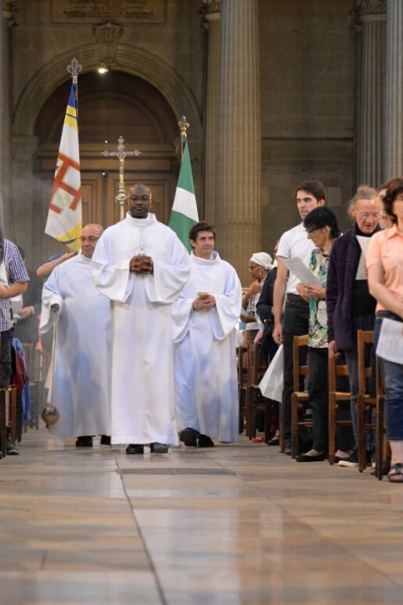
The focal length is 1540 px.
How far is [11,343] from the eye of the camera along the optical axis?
476 inches

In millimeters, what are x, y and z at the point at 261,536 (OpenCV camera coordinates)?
(217, 848, 5622)

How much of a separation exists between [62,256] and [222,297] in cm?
228

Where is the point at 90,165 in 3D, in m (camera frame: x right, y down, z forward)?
(-1.80, -2.23, 24.92)

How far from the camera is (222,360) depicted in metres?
12.8

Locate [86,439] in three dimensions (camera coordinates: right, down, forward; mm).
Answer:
(-967, 1151, 12962)

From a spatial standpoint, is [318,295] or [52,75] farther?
[52,75]

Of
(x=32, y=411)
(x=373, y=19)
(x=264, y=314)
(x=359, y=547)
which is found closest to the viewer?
(x=359, y=547)

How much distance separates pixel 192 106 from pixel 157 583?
67.3ft

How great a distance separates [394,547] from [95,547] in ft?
3.38

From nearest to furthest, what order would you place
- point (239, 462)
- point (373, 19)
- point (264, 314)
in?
point (239, 462) < point (264, 314) < point (373, 19)

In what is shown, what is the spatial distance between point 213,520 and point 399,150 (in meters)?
15.5

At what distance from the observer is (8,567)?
4.81m

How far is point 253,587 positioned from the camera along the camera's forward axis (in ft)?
14.2

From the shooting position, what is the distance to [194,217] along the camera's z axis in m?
19.1

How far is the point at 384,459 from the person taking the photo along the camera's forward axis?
353 inches

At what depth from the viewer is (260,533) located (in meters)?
5.74

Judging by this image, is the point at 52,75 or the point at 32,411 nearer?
the point at 32,411

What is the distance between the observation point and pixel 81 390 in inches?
512

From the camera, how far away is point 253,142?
21.8 metres

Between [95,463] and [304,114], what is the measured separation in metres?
15.1

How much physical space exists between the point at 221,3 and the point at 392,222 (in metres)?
14.0

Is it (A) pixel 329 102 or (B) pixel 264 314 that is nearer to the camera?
(B) pixel 264 314
